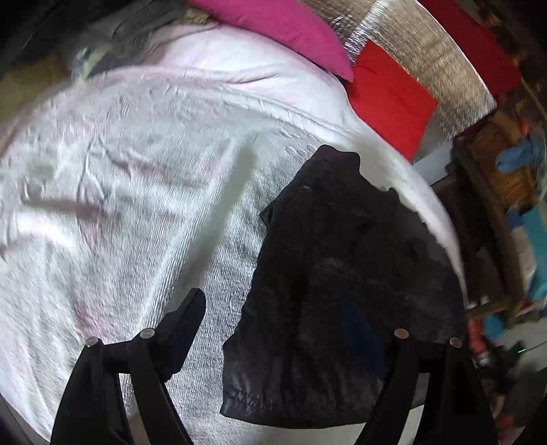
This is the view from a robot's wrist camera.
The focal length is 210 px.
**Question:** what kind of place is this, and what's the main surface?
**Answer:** It looks like a bedroom, with a bed covered in a pale, crinkled spread.

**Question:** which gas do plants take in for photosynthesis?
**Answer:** Carbon dioxide

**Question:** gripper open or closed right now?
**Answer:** Looks open

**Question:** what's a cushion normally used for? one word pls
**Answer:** Comfort

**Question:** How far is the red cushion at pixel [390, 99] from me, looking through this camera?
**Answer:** The camera is 24.9 inches from the red cushion at pixel [390, 99].

